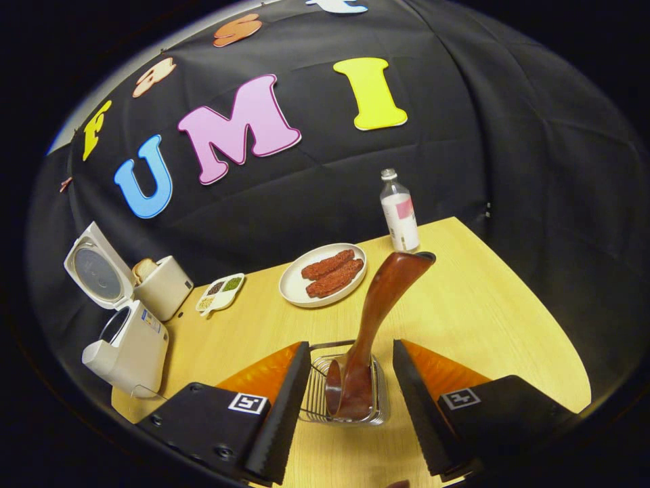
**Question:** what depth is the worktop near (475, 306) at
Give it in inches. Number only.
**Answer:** 9.3

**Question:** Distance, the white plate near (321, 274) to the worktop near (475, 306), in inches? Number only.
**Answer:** 12.0

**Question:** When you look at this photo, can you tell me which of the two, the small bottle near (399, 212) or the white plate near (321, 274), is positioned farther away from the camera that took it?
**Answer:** white plate

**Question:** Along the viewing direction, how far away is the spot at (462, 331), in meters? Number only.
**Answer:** 0.214

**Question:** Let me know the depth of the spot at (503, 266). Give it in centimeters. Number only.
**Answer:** 26.8

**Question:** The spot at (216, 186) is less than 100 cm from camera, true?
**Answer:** Yes.

